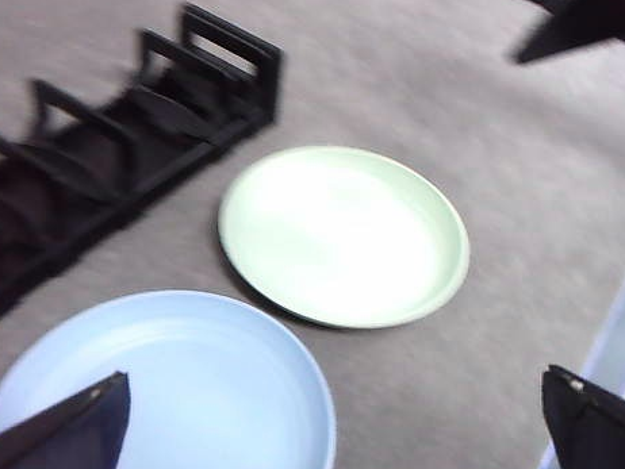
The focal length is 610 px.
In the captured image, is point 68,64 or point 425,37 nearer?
point 68,64

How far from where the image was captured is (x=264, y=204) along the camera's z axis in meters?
0.53

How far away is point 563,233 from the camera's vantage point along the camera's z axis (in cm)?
55.7

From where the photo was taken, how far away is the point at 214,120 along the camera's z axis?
1.848ft

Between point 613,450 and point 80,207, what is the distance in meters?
0.45

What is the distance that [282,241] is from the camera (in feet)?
1.65

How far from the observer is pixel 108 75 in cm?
63.6

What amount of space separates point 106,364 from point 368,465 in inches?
7.20

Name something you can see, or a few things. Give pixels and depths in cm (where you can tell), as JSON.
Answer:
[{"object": "rack", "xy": [58, 170]}, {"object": "green plate", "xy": [344, 235], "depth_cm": 51.9}, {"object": "blue plate", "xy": [164, 429], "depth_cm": 38.2}]

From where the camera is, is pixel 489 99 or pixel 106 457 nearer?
pixel 106 457

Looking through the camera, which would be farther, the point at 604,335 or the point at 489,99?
the point at 489,99

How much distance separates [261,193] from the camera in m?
0.53

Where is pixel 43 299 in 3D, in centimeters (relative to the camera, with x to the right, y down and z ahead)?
(-18.9, 4.6, 44.2)

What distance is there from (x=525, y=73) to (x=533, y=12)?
0.17 metres

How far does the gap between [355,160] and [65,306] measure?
0.28 meters

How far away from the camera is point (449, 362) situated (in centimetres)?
44.4

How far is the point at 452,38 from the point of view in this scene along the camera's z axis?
786 millimetres

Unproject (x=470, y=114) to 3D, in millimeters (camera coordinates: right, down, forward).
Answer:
(172, -131, 672)
